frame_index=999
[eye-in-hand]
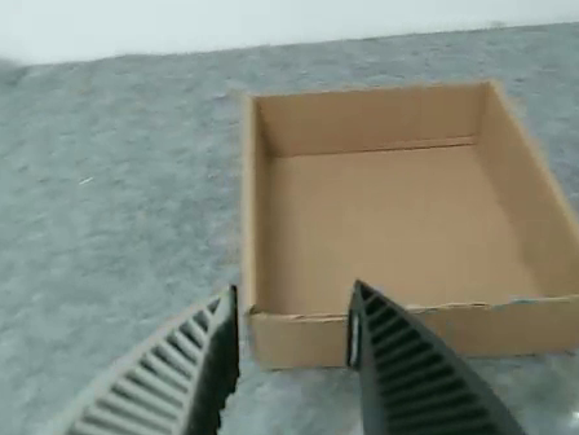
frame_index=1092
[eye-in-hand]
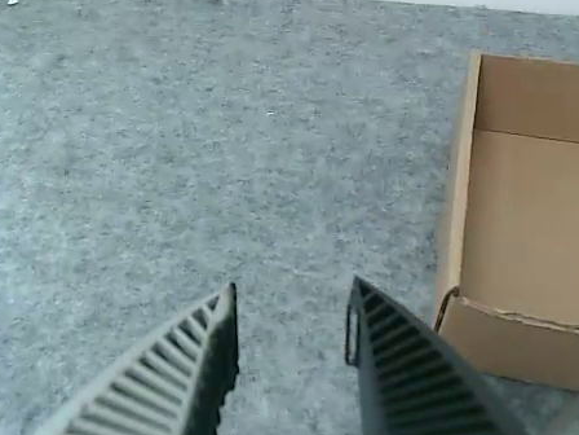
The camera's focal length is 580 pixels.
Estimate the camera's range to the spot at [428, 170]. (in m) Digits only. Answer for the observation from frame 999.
0.396

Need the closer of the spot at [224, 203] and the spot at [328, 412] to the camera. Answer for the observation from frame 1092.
spot at [328, 412]

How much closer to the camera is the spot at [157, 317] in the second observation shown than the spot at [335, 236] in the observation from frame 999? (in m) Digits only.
0.108

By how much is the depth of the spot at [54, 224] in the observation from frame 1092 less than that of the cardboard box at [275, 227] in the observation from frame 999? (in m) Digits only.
0.076

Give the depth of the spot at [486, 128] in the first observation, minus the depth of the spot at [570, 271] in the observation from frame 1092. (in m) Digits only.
0.118

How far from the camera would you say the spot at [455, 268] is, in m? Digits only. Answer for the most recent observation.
0.214

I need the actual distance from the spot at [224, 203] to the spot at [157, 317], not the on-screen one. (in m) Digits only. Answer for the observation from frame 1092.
0.070

